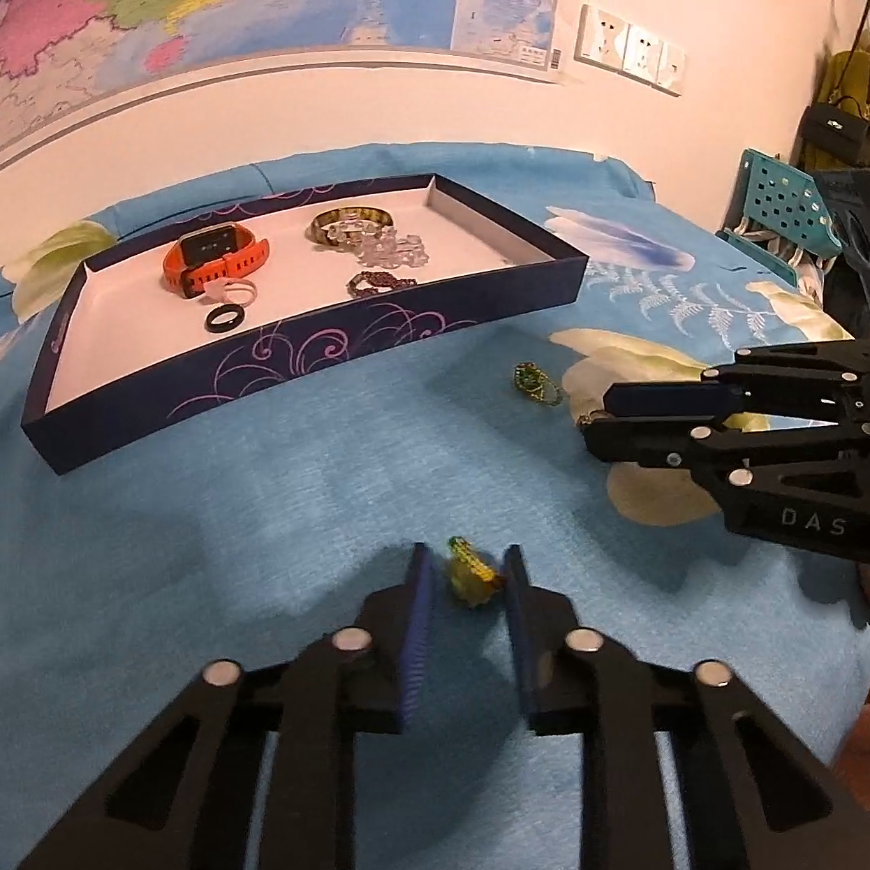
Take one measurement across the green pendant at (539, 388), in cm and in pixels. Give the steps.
True size ~ 2.5 cm
Edge pixels: (514, 366), (557, 404)
Apparent size = sqrt((557 - 514)**2 + (404 - 366)**2) = 57 px
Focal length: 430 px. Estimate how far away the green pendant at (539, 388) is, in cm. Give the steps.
Depth = focal length * true size / apparent size = 430 * 2.5 / 57 = 18.9 cm
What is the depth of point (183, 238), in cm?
21.7
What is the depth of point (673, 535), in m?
0.145
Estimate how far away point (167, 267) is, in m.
0.205
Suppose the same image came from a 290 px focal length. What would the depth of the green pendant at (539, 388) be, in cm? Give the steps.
Depth = focal length * true size / apparent size = 290 * 2.5 / 57 = 12.7 cm
